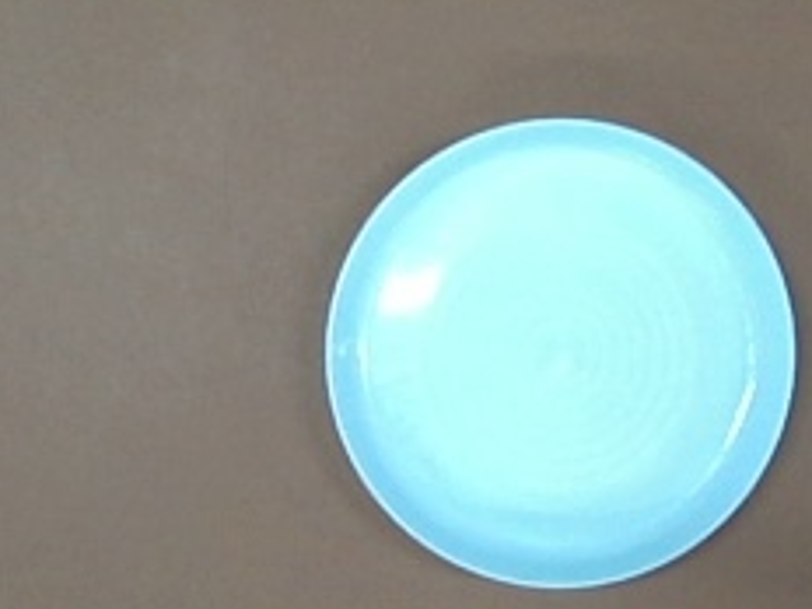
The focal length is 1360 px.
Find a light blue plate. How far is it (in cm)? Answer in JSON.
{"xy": [561, 348], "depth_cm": 54.7}
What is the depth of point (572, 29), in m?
0.552
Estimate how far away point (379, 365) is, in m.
0.545
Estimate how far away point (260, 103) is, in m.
0.552
